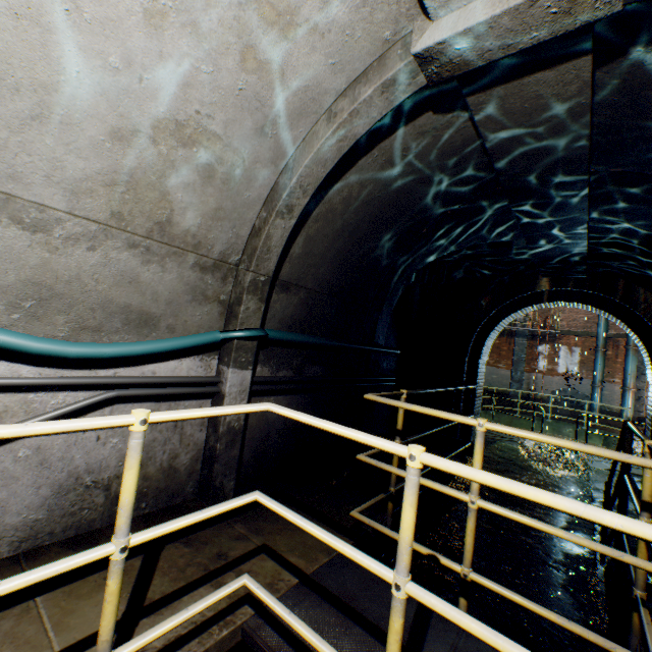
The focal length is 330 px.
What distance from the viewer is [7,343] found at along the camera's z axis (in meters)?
1.89

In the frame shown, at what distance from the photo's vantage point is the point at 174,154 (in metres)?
2.37

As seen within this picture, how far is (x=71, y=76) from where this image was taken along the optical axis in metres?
1.84

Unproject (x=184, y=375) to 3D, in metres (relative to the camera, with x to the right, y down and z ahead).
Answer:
(-1.27, 0.44, 2.93)

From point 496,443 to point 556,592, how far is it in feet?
21.7

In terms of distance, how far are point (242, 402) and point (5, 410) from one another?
5.49 feet

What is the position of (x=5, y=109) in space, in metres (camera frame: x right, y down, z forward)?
(-1.73, -1.17, 1.76)

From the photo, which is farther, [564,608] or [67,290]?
[564,608]

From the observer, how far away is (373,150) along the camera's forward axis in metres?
3.17

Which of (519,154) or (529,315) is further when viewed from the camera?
(529,315)

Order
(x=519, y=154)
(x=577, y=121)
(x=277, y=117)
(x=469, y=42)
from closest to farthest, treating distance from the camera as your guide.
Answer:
(x=469, y=42)
(x=277, y=117)
(x=577, y=121)
(x=519, y=154)

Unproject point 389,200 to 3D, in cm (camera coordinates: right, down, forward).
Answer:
(76, -150, 388)

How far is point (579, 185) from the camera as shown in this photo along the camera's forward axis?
12.1ft

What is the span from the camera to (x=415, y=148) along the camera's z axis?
3293 millimetres

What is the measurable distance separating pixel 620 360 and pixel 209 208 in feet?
74.3

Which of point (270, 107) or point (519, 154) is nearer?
point (270, 107)

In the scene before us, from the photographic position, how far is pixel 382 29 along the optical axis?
2219 millimetres

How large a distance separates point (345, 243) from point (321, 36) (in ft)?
6.85

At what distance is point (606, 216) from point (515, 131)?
2.57 meters

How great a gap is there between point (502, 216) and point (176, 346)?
4780mm

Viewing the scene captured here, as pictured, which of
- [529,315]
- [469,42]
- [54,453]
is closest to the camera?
[469,42]

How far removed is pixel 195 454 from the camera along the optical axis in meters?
3.08

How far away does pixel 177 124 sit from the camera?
7.43 ft
